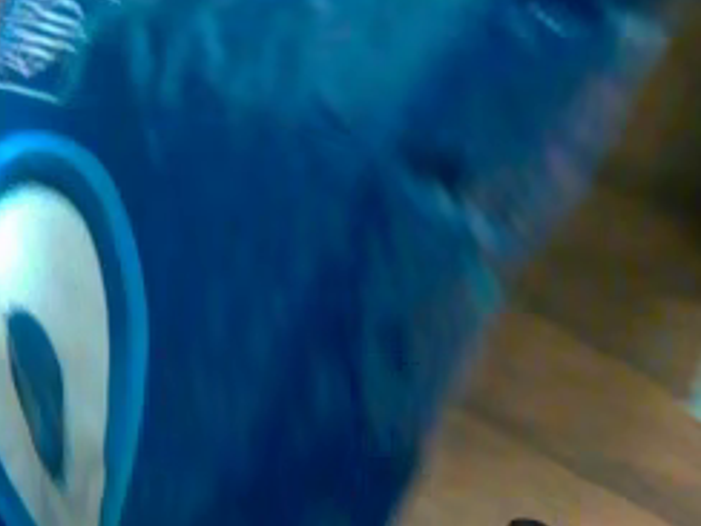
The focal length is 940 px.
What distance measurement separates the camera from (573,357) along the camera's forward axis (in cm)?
12.4

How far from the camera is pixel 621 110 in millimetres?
122

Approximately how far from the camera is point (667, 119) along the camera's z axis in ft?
0.41

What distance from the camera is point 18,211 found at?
0.274 feet

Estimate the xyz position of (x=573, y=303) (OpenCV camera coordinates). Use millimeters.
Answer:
(27, 5, 123)

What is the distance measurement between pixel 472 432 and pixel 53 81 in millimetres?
66

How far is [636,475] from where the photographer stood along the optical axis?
0.13 meters

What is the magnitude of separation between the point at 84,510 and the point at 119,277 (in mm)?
21

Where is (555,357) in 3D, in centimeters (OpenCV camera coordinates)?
(2.5, 1.2, 12.3)

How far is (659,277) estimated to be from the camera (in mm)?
128

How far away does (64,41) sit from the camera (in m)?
0.09

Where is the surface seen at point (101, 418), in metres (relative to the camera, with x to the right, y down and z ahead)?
(-0.022, 0.014, 0.081)

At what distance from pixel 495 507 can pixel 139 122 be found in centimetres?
6.8

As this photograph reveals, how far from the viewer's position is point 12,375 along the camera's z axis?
0.271ft

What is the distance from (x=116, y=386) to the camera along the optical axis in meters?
0.08

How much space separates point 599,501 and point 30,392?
7.9 centimetres
